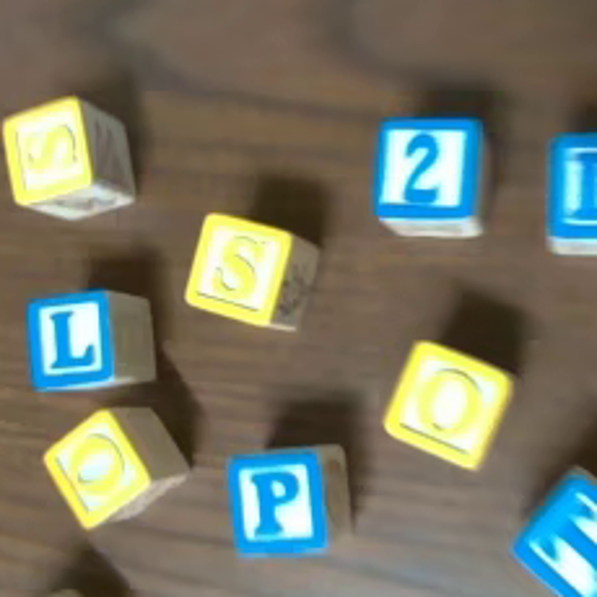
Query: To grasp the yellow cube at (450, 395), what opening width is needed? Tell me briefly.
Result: Just about 3.0 cm.
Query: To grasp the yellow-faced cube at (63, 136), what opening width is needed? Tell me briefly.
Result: Just about 4.1 cm.
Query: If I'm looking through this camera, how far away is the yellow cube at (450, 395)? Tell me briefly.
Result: About 24.5 cm from the camera.
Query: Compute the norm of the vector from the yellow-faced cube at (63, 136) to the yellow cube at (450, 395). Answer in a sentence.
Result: It's about 15.4 cm.
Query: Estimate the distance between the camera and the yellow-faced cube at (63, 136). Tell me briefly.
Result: Maybe 27.6 cm.
